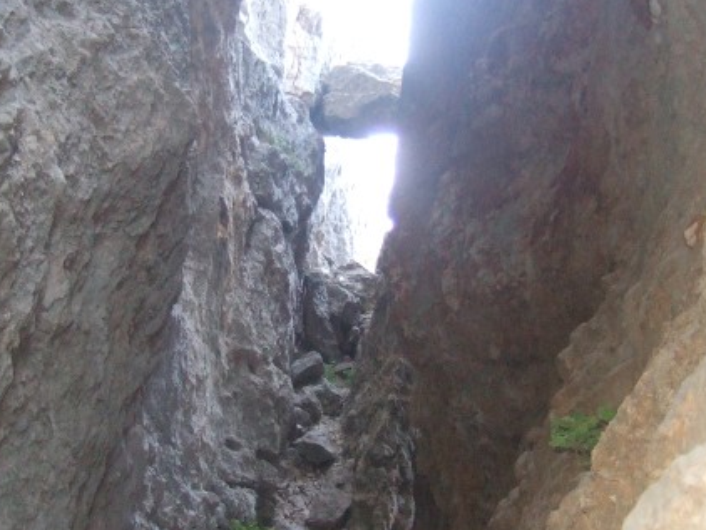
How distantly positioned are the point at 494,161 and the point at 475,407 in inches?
93.2

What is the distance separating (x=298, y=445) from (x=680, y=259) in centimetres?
995

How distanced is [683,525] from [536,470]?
4013 millimetres

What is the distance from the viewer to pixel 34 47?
5099 mm

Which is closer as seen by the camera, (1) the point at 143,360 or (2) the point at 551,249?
(1) the point at 143,360

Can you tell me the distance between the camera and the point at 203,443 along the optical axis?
10381mm

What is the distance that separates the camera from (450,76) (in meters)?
10.8

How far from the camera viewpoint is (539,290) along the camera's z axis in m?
8.65

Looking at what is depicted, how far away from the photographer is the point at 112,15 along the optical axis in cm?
579

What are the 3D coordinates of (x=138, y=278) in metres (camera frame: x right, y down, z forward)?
(-1.43, 0.09, 6.43)

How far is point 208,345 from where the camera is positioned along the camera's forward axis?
11.5m

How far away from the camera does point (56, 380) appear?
18.1ft

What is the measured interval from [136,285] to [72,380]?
0.92m

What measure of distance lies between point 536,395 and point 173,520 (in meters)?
3.45

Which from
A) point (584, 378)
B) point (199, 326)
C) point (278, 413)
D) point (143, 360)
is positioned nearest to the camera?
point (584, 378)

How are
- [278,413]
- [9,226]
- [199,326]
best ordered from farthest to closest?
[278,413], [199,326], [9,226]

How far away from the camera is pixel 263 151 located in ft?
51.3

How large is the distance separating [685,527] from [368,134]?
18694 millimetres

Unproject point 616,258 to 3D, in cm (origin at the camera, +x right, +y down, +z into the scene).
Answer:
(191, -4, 739)

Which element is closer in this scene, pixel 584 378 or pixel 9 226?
pixel 9 226

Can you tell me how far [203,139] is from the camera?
345 inches

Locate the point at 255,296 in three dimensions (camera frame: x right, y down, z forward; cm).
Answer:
(-144, 47, 1431)

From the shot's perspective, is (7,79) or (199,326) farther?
(199,326)
